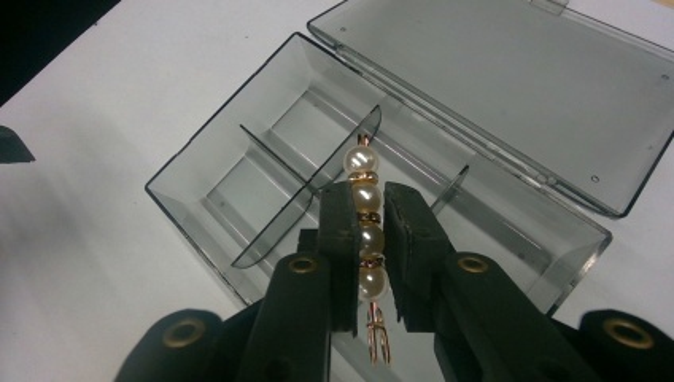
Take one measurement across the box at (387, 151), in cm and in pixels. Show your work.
Actual size ≈ 24.2 cm
Edge pixels: (186, 145), (656, 160)
Apparent size = sqrt((656 - 186)^2 + (160 - 145)^2) = 470 px
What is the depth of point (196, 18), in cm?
28.7
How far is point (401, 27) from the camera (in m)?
0.23
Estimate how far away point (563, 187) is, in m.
0.14
